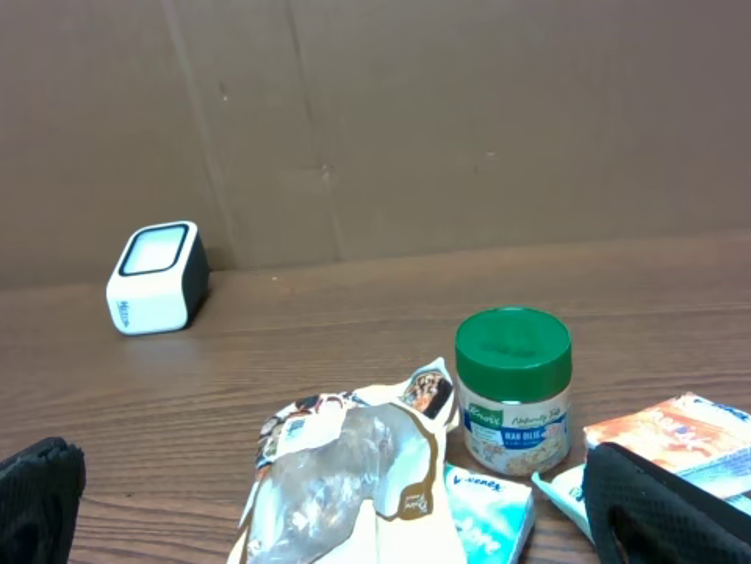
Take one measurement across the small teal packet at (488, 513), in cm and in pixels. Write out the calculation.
Actual size: about 4.1 cm
Opposite edges: (452, 513), (534, 513)
Apparent size = 534 - 452 = 82 px
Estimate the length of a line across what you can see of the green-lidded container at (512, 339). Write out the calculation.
Actual size: about 5.9 cm
Opposite edges: (460, 390), (568, 390)
Apparent size = 568 - 460 = 108 px
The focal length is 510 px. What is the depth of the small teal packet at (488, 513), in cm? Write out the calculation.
Distance = focal length * actual size / apparent size = 510 * 4.1 / 82 = 25.5 cm
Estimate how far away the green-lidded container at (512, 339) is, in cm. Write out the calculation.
Distance = focal length * actual size / apparent size = 510 * 5.9 / 108 = 27.9 cm
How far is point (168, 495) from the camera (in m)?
0.34
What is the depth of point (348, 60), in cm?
54.9
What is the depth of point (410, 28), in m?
0.52
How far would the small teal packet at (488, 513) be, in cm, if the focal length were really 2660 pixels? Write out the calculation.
Distance = focal length * actual size / apparent size = 2660 * 4.1 / 82 = 133.0 cm
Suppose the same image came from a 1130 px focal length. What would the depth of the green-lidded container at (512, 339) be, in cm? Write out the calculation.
Distance = focal length * actual size / apparent size = 1130 * 5.9 / 108 = 61.7 cm
